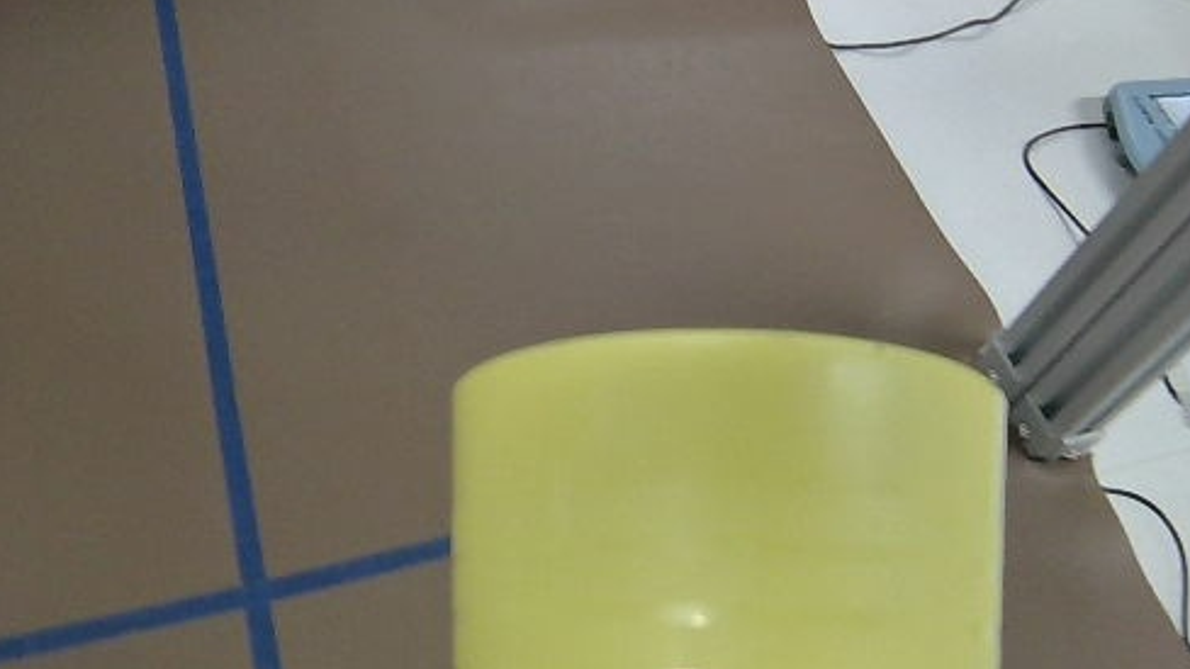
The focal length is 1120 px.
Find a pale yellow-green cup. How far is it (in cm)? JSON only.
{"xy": [728, 536], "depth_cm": 10.8}
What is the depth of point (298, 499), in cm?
47.7
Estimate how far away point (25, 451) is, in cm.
46.4
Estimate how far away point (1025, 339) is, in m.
0.541
